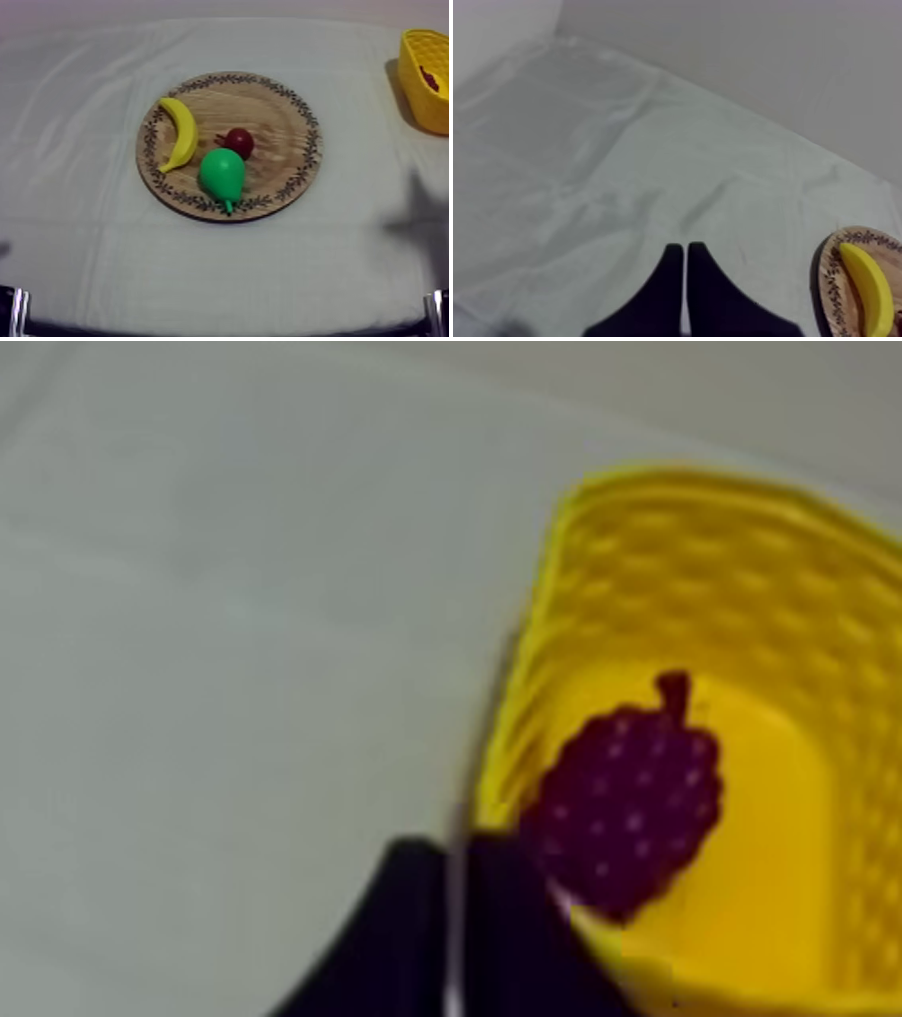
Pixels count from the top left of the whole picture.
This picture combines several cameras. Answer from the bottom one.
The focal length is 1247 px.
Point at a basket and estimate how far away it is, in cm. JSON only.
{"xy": [753, 499], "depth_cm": 47.0}
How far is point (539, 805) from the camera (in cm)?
44.0
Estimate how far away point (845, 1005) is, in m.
0.322
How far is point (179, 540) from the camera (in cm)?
51.8
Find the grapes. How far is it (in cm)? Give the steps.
Position in the image: (626, 801)
Edge pixels: (575, 735), (697, 856)
Size in the image = sqrt((697 - 575)**2 + (856 - 735)**2) = 172 px
Actual size ~ 6.2 cm
Distance = focal length * actual size / size in the image = 1247 * 6.2 / 172 = 45.0 cm
